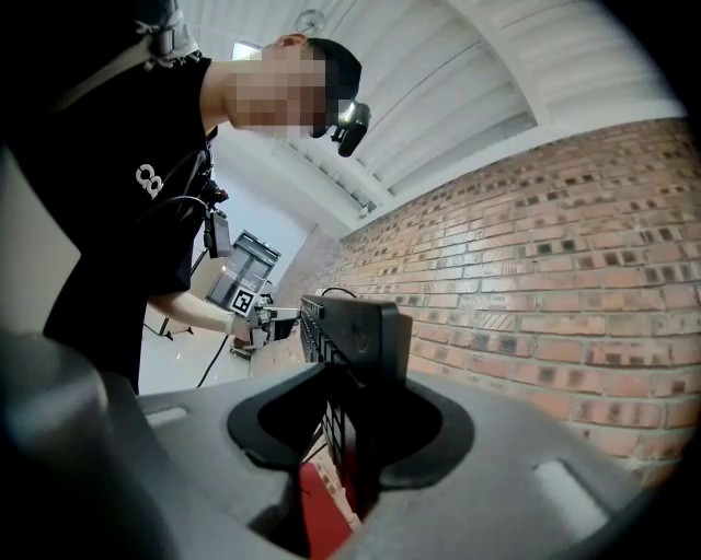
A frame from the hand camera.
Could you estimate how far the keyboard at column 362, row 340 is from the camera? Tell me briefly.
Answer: About 0.3 feet.
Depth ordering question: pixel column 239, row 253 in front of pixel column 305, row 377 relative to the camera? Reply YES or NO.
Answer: NO
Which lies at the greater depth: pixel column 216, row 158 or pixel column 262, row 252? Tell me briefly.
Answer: pixel column 262, row 252
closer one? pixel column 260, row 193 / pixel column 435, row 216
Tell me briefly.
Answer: Pixel column 435, row 216 is the nearer one.
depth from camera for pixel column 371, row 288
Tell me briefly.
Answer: It's roughly 3.2 feet from the lens.
